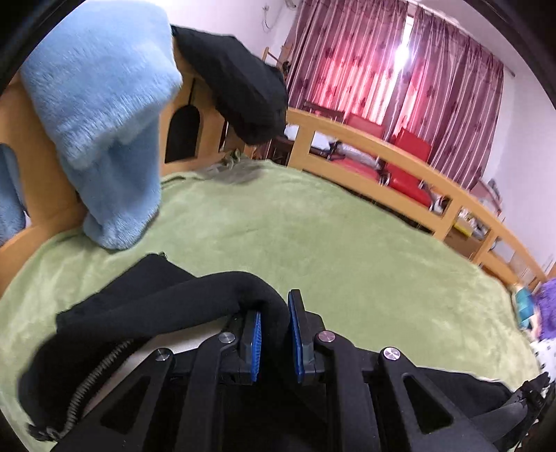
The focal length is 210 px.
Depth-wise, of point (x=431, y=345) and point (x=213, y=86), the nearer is point (x=431, y=345).
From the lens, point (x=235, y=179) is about 64.1 cm away.
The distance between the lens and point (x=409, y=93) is 133.8 cm.
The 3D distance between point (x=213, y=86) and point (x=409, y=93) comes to 197.4 cm.
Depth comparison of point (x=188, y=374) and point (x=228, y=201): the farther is point (x=228, y=201).
